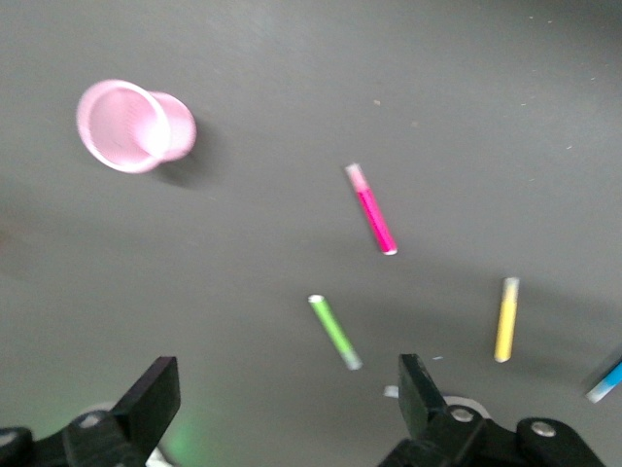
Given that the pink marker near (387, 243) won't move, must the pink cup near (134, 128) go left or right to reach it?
Right
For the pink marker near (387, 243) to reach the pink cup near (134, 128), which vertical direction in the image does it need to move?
Up
